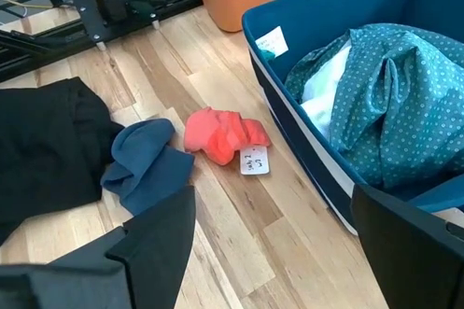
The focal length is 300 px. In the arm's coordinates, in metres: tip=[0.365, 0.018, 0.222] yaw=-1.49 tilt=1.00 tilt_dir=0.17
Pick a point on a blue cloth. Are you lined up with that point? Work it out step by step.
Blue cloth: pixel (147, 163)
Going straight down, the gripper lands at: (291, 302)
Error right in the picture ≈ -0.161 m
Error up in the picture ≈ 0.146 m
Picture right, in the arm's axes = (cos(yaw), sin(yaw)) = (cos(-1.49), sin(-1.49)) = (0.081, -0.997)
Picture up, in the arm's axes = (-sin(yaw), cos(yaw)) = (0.997, 0.081)
Move = error right × picture right + error up × picture up = -0.161 × (0.081, -0.997) + 0.146 × (0.997, 0.081) = (0.133, 0.172) m
Goal = tip + move = (0.365, 0.018) + (0.133, 0.172) = (0.498, 0.190) m
Length of the move = √(0.133² + 0.172²) = 0.217 m
Lined up (within 0.02 m)? 0.217 ≥ 0.02, so no
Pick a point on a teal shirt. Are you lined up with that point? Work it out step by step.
Teal shirt: pixel (413, 98)
Going straight down, the gripper lands at: (291, 302)
Error right in the picture ≈ 0.132 m
Error up in the picture ≈ 0.161 m
Picture right, in the arm's axes = (cos(yaw), sin(yaw)) = (cos(-1.49), sin(-1.49)) = (0.081, -0.997)
Picture up, in the arm's axes = (-sin(yaw), cos(yaw)) = (0.997, 0.081)
Move = error right × picture right + error up × picture up = 0.132 × (0.081, -0.997) + 0.161 × (0.997, 0.081) = (0.171, -0.119) m
Goal = tip + move = (0.365, 0.018) + (0.171, -0.119) = (0.536, -0.101) m
Length of the move = √(0.171² + (-0.119)²) = 0.208 m
Lined up (within 0.02 m)? 0.208 ≥ 0.02, so no
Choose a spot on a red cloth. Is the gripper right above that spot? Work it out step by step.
Red cloth: pixel (221, 134)
Going straight down, the gripper lands at: (291, 302)
Error right in the picture ≈ -0.071 m
Error up in the picture ≈ 0.179 m
Picture right, in the arm's axes = (cos(yaw), sin(yaw)) = (cos(-1.49), sin(-1.49)) = (0.081, -0.997)
Picture up, in the arm's axes = (-sin(yaw), cos(yaw)) = (0.997, 0.081)
Move = error right × picture right + error up × picture up = -0.071 × (0.081, -0.997) + 0.179 × (0.997, 0.081) = (0.173, 0.085) m
Goal = tip + move = (0.365, 0.018) + (0.173, 0.085) = (0.538, 0.103) m
Length of the move = √(0.173² + 0.085²) = 0.193 m
Lined up (within 0.02 m)? 0.193 ≥ 0.02, so no
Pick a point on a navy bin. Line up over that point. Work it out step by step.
Navy bin: pixel (319, 153)
Going straight down, the gripper lands at: (291, 302)
Error right in the picture ≈ 0.035 m
Error up in the picture ≈ 0.105 m
Picture right, in the arm's axes = (cos(yaw), sin(yaw)) = (cos(-1.49), sin(-1.49)) = (0.081, -0.997)
Picture up, in the arm's axes = (-sin(yaw), cos(yaw)) = (0.997, 0.081)
Move = error right × picture right + error up × picture up = 0.035 × (0.081, -0.997) + 0.105 × (0.997, 0.081) = (0.108, -0.026) m
Goal = tip + move = (0.365, 0.018) + (0.108, -0.026) = (0.473, -0.008) m
Length of the move = √(0.108² + (-0.026)²) = 0.111 m
Lined up to begin with (within 0.02 m)? 0.111 ≥ 0.02, so no
